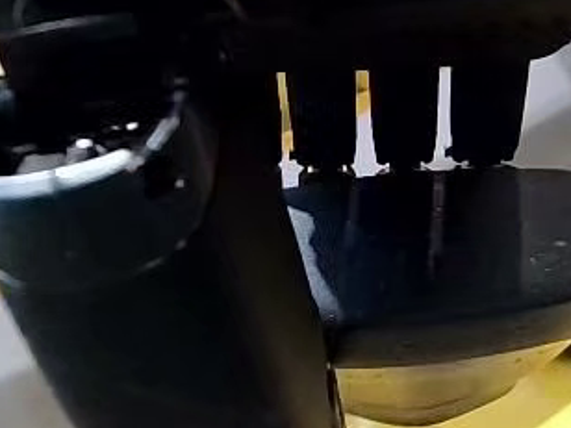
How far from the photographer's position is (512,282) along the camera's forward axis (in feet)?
0.295

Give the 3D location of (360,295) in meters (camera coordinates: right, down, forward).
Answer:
(0.012, 0.013, 0.090)

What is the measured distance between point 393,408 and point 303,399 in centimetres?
5.5

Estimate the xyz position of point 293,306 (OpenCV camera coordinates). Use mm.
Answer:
(1, 11, 69)

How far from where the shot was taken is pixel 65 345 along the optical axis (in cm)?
5.7

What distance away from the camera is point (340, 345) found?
0.294ft

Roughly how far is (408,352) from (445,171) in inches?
1.35

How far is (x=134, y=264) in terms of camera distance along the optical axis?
0.175 feet

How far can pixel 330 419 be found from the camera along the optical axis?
0.079 meters

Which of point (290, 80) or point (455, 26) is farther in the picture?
point (290, 80)

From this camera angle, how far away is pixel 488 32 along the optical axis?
0.205ft

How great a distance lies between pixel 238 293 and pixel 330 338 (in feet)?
0.115

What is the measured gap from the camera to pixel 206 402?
6.2cm

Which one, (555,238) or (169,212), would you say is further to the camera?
(555,238)

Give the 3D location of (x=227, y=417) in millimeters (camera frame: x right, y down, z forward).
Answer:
(-6, 23, 63)

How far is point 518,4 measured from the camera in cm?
5.2

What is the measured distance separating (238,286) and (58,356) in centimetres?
1.9

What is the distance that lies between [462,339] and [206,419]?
4.6 centimetres

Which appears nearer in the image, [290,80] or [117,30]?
[117,30]

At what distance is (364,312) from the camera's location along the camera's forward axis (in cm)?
8.8
